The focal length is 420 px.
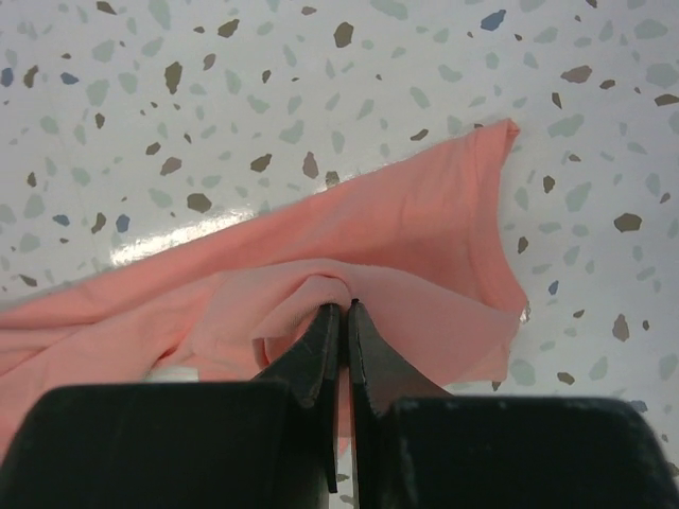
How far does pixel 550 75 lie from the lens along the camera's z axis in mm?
302

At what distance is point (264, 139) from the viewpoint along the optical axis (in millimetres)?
330

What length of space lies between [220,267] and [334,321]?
0.229m

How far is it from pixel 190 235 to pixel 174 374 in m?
0.114

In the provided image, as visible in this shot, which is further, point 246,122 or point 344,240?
point 246,122

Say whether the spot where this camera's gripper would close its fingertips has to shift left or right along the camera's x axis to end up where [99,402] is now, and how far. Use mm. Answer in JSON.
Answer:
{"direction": "left", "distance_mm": 18}

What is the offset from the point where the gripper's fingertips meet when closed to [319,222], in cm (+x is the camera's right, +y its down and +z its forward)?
(-2.0, -4.8, 17.0)

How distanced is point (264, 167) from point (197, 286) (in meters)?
0.107

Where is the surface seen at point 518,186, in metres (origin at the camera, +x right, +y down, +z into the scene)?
(0.128, -0.056, 0.313)

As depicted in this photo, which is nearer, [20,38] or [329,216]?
[329,216]

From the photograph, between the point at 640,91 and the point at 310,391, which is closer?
the point at 310,391

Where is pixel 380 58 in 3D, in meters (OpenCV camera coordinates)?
(0.024, -0.153, 0.314)

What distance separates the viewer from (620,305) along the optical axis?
31.3 centimetres

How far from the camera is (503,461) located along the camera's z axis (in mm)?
30

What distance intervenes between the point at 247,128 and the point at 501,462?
336mm

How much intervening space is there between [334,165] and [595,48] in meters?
0.206

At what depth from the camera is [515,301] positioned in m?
0.315

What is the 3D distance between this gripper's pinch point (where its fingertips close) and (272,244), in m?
0.188

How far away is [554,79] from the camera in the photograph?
0.990ft

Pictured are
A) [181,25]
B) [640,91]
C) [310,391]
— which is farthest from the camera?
[181,25]

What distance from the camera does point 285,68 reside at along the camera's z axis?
1.057 feet

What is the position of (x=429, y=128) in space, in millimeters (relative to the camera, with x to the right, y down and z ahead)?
(61, -100, 315)

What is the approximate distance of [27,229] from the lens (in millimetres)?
361

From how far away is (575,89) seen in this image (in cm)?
30.1

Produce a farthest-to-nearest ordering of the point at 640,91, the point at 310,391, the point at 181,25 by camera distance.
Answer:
the point at 181,25 > the point at 640,91 > the point at 310,391

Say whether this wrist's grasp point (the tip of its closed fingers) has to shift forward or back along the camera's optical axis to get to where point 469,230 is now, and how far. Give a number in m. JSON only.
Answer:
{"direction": "forward", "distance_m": 0.149}

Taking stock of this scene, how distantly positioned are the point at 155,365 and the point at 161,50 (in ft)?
0.819
